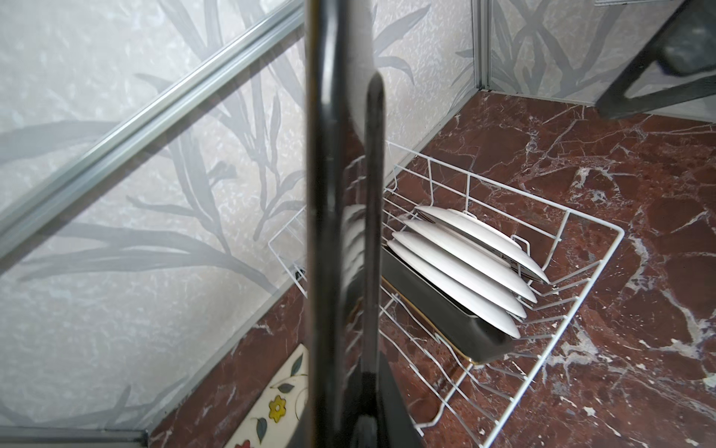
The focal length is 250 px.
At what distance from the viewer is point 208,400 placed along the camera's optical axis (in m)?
0.506

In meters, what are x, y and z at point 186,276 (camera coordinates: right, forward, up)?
(-0.323, 0.475, -0.094)

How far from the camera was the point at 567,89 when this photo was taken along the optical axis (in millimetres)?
630

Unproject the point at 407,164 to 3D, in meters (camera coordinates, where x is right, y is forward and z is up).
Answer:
(0.134, 0.668, 0.146)

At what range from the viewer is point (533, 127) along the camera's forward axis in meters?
0.575

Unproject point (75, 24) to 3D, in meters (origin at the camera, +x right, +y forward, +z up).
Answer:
(-0.318, 0.284, 0.210)

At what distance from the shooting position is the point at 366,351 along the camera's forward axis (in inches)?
2.65

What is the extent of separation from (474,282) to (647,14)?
611 millimetres

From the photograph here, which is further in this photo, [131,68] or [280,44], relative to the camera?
[280,44]

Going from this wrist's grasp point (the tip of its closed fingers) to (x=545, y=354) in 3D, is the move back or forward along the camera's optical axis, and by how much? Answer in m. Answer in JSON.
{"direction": "forward", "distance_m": 0.165}

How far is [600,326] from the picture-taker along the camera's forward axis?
0.344 meters

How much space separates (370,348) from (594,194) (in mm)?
566

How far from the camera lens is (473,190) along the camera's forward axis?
545mm

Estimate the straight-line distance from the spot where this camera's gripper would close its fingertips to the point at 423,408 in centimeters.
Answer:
35.4

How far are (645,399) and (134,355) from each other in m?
0.780

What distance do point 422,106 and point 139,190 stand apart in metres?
0.639

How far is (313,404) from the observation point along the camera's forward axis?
53mm

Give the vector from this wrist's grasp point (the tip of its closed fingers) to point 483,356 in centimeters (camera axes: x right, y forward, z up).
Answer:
(10.7, 11.7, -5.4)

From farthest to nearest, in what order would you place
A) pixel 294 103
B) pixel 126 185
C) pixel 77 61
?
pixel 294 103 > pixel 126 185 > pixel 77 61

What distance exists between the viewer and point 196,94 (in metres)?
0.342

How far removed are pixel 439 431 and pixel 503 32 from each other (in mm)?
832

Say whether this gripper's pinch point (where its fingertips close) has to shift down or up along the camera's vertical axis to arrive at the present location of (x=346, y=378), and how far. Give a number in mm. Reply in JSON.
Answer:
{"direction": "up", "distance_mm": 19}

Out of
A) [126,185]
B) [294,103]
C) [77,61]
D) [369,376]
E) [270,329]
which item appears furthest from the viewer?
[270,329]

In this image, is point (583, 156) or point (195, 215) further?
point (583, 156)

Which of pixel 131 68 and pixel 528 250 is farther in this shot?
pixel 528 250

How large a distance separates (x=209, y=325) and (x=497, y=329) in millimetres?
557

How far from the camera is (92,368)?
436mm
